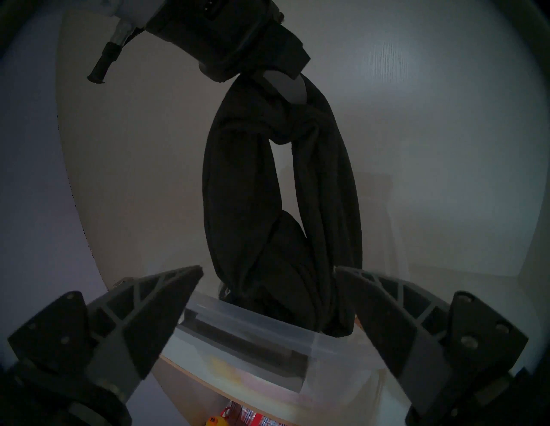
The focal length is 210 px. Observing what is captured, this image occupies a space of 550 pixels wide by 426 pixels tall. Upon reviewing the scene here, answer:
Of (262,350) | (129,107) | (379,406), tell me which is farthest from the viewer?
(129,107)

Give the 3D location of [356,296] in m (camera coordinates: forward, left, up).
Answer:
(0.092, -0.038, -0.039)

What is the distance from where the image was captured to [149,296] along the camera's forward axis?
0.07 metres

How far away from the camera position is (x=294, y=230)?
0.689 ft

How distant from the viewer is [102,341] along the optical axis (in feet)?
0.16

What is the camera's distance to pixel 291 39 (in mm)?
131

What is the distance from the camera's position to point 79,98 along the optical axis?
1.166 ft

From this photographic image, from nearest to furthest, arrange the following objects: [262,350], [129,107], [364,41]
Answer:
[262,350] → [129,107] → [364,41]

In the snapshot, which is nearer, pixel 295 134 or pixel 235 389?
pixel 295 134

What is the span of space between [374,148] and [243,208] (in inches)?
19.82

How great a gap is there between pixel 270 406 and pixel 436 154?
0.65 metres

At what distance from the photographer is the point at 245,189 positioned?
183 millimetres

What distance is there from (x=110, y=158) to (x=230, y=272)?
0.43 meters

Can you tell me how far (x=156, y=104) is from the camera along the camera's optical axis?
45.8 centimetres

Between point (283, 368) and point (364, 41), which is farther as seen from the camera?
point (364, 41)

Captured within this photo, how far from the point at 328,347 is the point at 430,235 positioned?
586 mm

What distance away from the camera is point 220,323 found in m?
0.18

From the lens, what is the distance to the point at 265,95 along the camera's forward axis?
177mm

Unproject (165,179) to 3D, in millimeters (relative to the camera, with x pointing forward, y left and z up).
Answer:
(508, 268, 79)

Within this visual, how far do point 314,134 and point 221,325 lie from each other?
19.8cm

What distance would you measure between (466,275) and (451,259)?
67mm

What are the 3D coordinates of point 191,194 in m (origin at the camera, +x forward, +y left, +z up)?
(0.573, 0.224, 0.044)

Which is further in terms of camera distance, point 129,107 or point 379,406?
point 129,107
